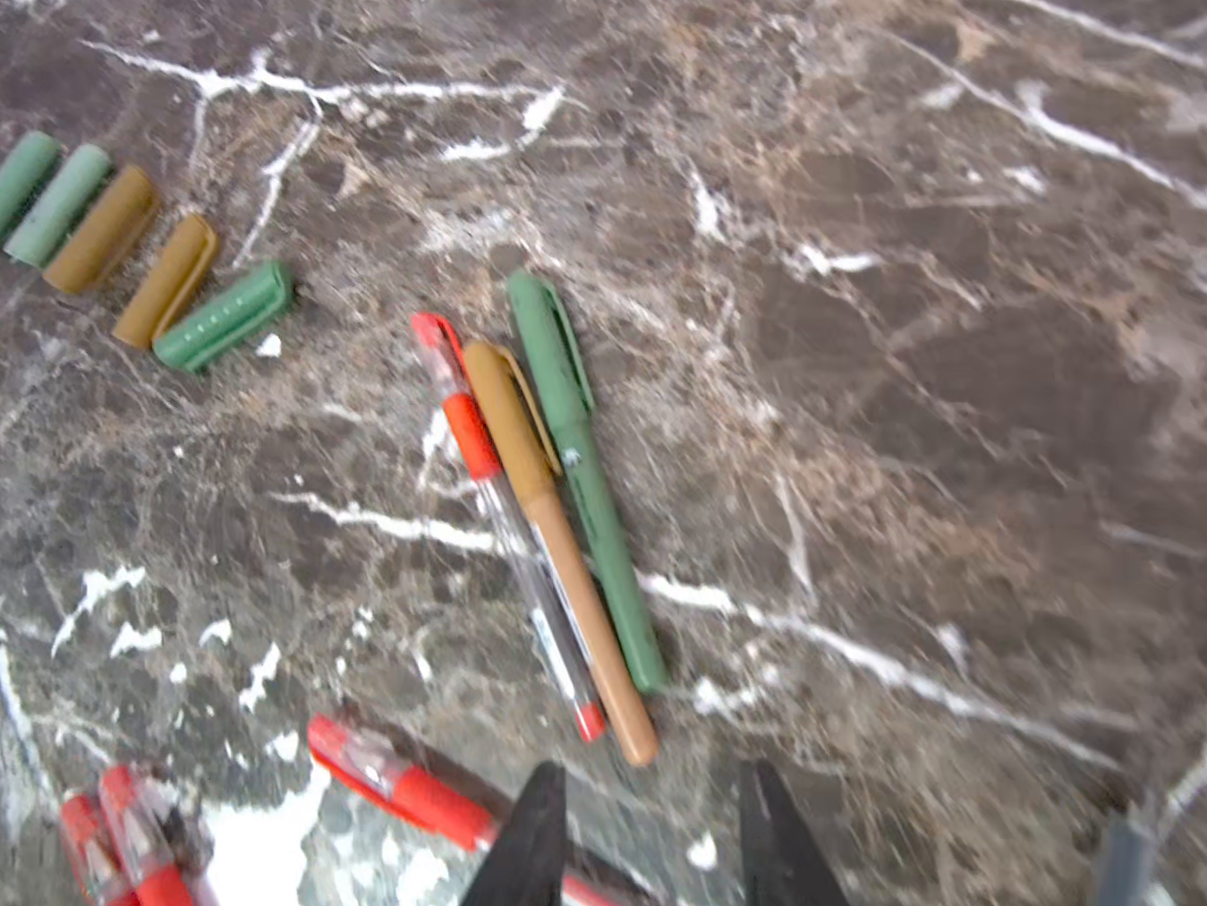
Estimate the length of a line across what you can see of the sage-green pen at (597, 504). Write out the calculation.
Real size ≈ 13.7 cm
Edges: (527, 273), (654, 692)
Size in the image = √((654 - 527)² + (692 - 273)²) = 438 px
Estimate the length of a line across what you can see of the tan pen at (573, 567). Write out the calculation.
Real size ≈ 13.6 cm
Edges: (480, 341), (653, 758)
Size in the image = √((653 - 480)² + (758 - 341)²) = 451 px
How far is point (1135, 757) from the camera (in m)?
0.159
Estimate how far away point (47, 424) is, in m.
0.255
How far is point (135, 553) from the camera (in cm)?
23.1
